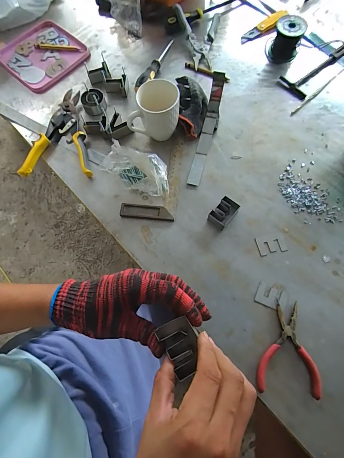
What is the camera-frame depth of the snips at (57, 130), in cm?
60.7
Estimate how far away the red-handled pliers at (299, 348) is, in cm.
45.1
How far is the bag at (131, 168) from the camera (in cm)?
54.4
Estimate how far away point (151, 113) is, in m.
0.523
